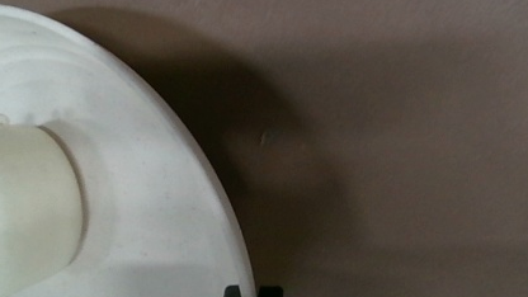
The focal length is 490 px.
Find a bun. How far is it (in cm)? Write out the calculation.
Pixel: (10, 211)
Edge pixels: (9, 126), (9, 295)
Apparent span = 295 - 126 = 169 px
Physical span ≈ 5.7 cm
Distance from the camera = focal length · physical span / apparent span = 490 · 5.7 / 169 = 16.5 cm
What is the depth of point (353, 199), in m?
0.16
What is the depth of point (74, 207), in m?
0.18
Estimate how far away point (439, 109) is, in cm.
14.9
